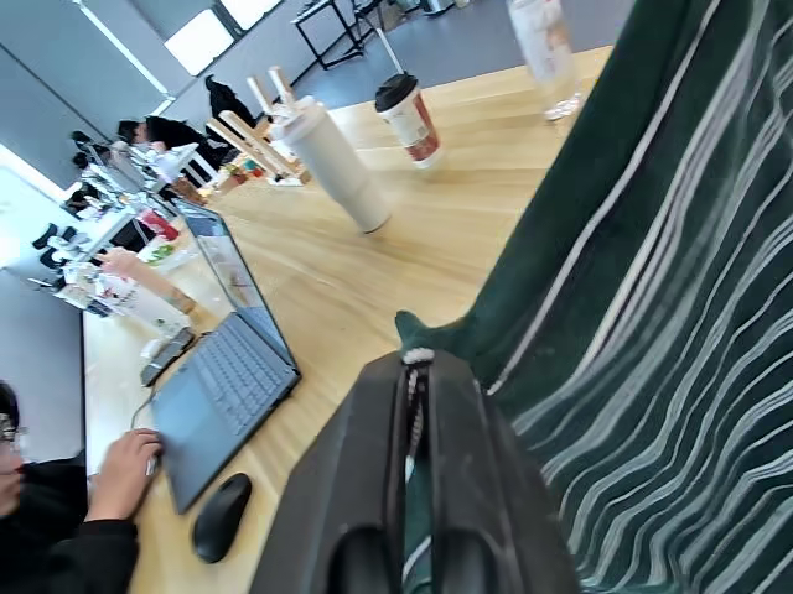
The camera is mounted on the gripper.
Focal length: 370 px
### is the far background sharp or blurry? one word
Blurry

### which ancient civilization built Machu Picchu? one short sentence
Machu Picchu was built by the Inca.

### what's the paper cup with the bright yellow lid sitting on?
The lid is black; it's on the wooden table

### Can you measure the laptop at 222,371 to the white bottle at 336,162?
394 millimeters

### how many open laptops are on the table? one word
One

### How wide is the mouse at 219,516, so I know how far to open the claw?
51 millimeters

